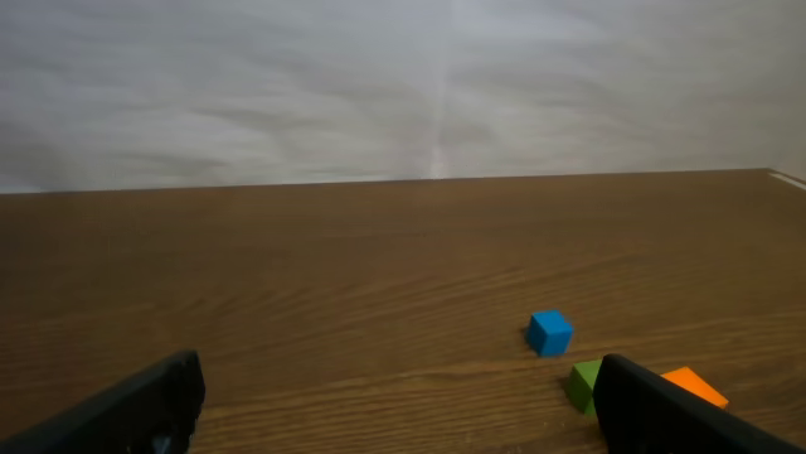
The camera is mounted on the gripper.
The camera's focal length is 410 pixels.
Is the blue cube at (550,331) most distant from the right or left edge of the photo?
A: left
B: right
A: left
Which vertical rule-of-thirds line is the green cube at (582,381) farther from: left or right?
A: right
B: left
B: left
